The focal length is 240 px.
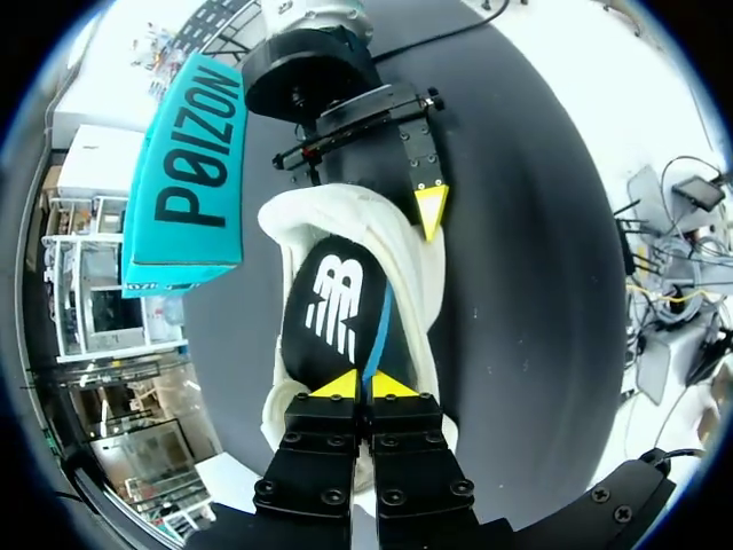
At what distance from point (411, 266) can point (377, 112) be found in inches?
4.11

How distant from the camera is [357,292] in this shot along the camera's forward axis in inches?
5.04

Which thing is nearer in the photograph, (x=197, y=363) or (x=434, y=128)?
(x=434, y=128)

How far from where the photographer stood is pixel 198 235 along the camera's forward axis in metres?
0.240

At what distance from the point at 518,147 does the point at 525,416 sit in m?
0.218

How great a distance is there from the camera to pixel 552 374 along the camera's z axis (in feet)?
0.446

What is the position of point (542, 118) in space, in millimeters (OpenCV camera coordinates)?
(149, -138, 128)

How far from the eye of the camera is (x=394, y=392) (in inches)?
3.64

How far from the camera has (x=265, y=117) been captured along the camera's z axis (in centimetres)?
28.6

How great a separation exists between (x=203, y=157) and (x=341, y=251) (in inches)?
11.05

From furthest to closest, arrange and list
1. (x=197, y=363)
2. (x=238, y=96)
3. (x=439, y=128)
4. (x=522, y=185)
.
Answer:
(x=197, y=363)
(x=238, y=96)
(x=439, y=128)
(x=522, y=185)

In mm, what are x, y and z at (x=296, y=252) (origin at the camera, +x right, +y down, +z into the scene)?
(-41, -17, 137)

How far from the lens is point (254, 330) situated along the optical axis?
0.951 ft

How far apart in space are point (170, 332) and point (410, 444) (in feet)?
10.071

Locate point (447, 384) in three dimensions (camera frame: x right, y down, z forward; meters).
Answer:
(0.065, 0.084, 0.177)

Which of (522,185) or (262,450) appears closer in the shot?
(522,185)

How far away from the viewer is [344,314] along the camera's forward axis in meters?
0.129

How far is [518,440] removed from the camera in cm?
14.4

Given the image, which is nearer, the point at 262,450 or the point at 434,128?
the point at 434,128

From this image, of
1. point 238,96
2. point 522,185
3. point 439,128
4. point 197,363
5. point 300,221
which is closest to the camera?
point 300,221

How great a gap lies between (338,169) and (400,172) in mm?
67

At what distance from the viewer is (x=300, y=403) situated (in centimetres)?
8.1

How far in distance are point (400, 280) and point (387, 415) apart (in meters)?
0.060
